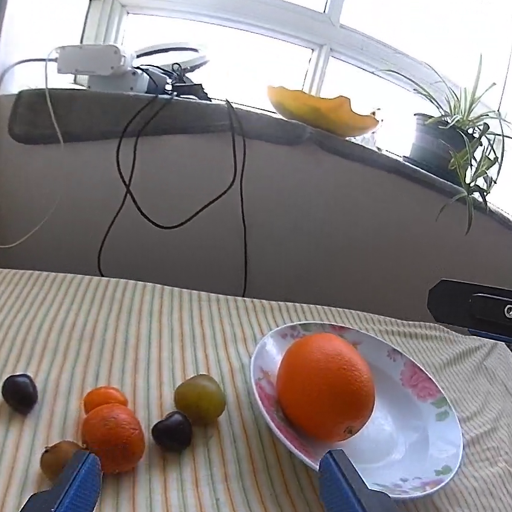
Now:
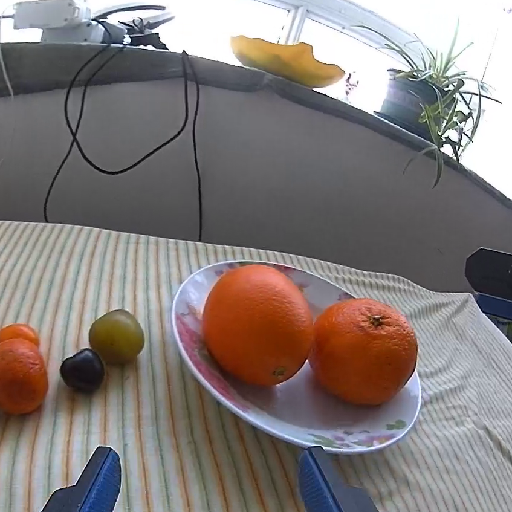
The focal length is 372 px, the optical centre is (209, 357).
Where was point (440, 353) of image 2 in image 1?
[474, 397]
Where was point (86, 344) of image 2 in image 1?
[171, 405]
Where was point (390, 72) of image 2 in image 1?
[418, 117]
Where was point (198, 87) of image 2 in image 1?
[245, 141]
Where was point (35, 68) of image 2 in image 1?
[84, 116]
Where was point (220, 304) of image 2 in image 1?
[293, 369]
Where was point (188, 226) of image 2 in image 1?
[235, 278]
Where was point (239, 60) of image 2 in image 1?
[278, 111]
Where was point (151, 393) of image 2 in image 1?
[233, 450]
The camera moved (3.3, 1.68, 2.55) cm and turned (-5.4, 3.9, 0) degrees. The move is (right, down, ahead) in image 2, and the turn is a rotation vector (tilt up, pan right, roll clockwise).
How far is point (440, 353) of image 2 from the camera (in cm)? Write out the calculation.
Same point in image 1: (474, 397)
Lens distortion: too large to triangulate
Depth by eye ≈ 33.4 cm
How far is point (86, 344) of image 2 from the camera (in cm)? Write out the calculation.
Same point in image 1: (171, 405)
Lens distortion: small
With the camera's turn undone = (171, 405) rotated by (5.4, -3.9, 0) degrees = (146, 370)
Parallax in x = 146 - 86 = 60 px
Pixels from centre = 146 - 209 = -63 px
Depth = (focal length · move right - pixels from centre · move ahead) / parallax = (372 · 3.3 - (-63) · 2.55) / 60 = (1227.6 - (-160.65)) / 60 = 1388.25 / 60 = 23.1 cm
